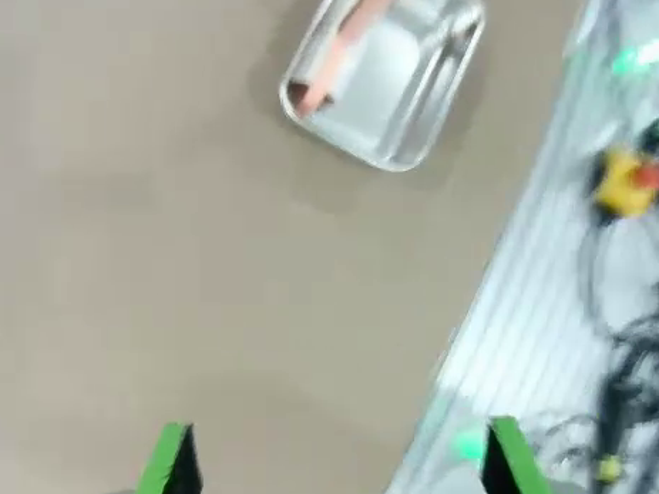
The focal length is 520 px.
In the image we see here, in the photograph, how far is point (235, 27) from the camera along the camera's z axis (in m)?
0.423

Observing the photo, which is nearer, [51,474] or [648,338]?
[51,474]

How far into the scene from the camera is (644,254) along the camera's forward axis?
70.6 cm

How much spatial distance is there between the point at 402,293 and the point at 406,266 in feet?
0.082

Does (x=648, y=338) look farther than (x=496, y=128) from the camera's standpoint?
Yes

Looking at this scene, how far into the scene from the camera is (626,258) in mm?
698

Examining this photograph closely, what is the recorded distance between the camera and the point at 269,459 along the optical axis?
1.470 ft

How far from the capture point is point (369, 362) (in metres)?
0.463

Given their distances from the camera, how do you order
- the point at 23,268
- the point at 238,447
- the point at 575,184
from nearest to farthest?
the point at 23,268
the point at 238,447
the point at 575,184

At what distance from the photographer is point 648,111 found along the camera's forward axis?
70.7 centimetres

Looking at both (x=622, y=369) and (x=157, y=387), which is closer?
(x=157, y=387)

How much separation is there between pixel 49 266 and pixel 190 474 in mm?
342

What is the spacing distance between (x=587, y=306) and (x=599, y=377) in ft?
0.397

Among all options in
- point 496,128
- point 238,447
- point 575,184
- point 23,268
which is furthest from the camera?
point 575,184

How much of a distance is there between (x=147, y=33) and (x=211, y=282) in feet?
0.740

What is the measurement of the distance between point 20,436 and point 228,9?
43.0cm

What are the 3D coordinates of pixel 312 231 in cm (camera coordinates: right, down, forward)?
(-1.5, -1.4, 44.6)

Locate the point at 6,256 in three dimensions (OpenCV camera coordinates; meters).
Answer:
(-0.279, 0.003, 0.388)

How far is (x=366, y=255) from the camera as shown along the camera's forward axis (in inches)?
18.04

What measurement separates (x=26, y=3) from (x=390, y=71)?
343 millimetres

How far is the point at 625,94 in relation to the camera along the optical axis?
2.282 ft

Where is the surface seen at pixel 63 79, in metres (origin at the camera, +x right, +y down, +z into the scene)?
(-0.228, -0.149, 0.391)

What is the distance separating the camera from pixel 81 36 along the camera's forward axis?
0.392 meters
